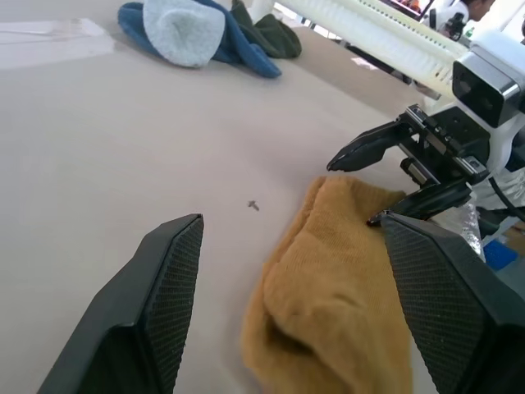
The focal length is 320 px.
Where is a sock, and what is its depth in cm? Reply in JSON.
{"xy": [184, 29], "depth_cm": 30.3}
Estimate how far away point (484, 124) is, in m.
0.23
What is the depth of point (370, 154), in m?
0.26
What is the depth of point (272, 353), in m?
0.12
